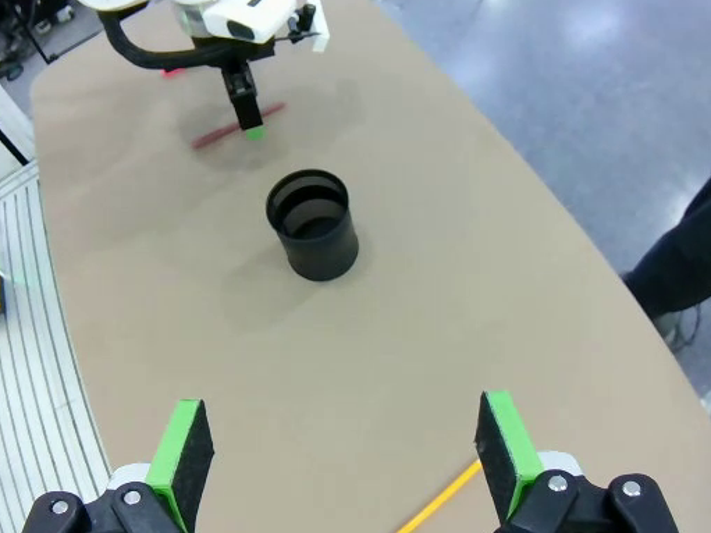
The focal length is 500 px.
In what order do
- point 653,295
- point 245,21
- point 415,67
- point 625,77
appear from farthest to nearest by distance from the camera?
point 625,77 → point 653,295 → point 415,67 → point 245,21

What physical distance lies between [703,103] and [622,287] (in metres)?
1.896

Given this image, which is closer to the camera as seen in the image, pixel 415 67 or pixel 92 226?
pixel 92 226

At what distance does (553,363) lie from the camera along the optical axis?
494 mm

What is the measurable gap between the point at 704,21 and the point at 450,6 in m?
1.424

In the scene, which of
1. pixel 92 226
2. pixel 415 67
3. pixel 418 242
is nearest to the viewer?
pixel 418 242

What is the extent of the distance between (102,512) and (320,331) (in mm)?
442

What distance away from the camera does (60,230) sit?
62.9 cm

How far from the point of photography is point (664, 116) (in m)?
1.753

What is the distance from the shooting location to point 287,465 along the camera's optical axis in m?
0.478

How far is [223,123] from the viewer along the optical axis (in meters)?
0.672

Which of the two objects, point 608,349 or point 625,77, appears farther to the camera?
point 625,77

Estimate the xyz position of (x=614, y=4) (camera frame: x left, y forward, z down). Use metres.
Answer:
(-1.314, 2.072, -1.308)

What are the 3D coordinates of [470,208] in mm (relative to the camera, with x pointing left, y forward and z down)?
(-135, 579, -68)

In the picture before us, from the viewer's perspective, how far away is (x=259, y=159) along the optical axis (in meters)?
0.639

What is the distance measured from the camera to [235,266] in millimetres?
577

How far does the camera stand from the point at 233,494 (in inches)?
18.46

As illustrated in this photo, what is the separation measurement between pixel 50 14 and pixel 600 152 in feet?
10.026

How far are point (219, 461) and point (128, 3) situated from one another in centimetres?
46.6

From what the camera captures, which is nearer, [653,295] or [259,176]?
[259,176]

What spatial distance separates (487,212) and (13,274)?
80.0 cm

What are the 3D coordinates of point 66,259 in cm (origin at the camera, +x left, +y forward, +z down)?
(39.0, 60.6, -0.9)

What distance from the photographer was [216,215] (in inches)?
23.97
